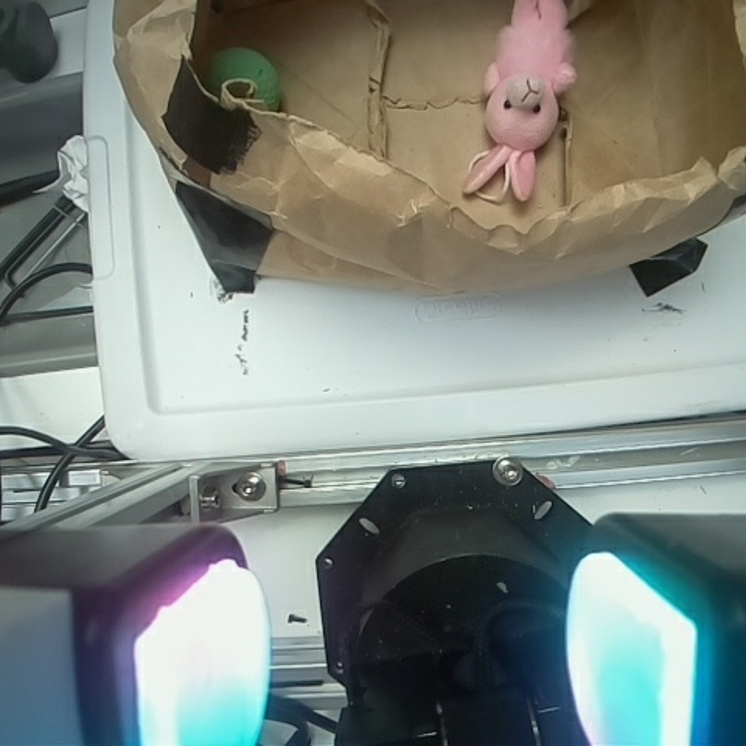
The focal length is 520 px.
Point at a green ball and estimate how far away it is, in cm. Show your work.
Position in the image: (237, 62)
Opposite edges: (209, 66), (278, 85)
Apparent span = √((278 − 209)² + (85 − 66)²) = 72 px
Actual span ≈ 3.7 cm
Depth = focal length × actual span / apparent span = 520 × 3.7 / 72 = 26.7 cm
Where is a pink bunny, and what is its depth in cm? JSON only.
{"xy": [530, 70], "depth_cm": 25.7}
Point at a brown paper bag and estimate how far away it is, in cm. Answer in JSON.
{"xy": [689, 92], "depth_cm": 26.6}
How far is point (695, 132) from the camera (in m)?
0.267
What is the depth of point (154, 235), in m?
0.294
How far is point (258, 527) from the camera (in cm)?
29.1
